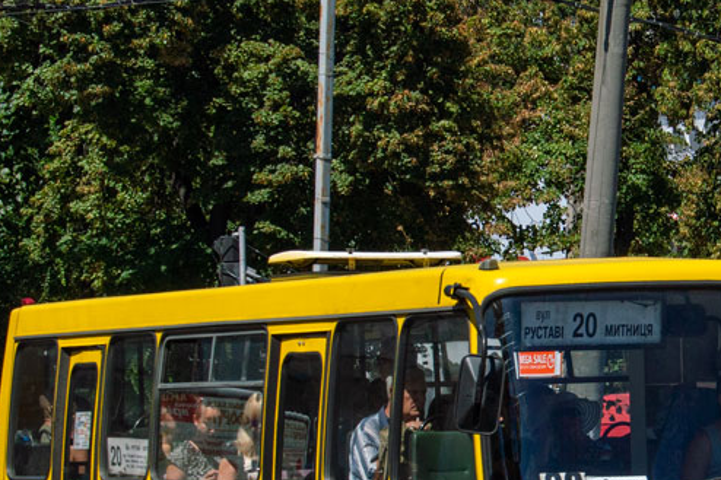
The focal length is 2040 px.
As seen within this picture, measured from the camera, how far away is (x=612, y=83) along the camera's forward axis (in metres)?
18.1

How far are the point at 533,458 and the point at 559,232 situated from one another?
1169 inches

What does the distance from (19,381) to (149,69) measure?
16.6 metres

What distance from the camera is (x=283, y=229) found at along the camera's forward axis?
31793mm

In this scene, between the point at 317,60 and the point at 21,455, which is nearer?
the point at 21,455

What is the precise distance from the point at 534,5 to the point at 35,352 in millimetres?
33529

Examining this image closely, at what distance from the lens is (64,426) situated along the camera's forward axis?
14090 millimetres

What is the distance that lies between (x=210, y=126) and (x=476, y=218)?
5.57 meters

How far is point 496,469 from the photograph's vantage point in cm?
928

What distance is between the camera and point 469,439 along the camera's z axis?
9.50 metres

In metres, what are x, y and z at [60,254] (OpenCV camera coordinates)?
(-4.93, 0.26, 34.13)

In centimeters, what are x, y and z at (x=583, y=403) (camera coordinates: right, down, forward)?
(103, 76, 938)

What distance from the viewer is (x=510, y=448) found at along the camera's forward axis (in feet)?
30.4

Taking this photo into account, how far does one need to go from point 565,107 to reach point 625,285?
27.8 meters

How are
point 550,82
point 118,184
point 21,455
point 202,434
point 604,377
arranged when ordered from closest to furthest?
point 604,377 < point 202,434 < point 21,455 < point 118,184 < point 550,82

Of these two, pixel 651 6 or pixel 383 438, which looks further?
pixel 651 6

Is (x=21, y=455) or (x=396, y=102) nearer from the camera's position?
(x=21, y=455)

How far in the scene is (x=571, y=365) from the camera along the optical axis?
945cm

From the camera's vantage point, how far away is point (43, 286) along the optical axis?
123 feet

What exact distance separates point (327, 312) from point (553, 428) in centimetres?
220

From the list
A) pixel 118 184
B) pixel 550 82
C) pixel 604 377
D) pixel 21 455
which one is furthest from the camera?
pixel 550 82

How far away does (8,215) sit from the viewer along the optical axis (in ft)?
116

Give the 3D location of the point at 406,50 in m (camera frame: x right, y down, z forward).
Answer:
(0.72, -2.93, 31.80)
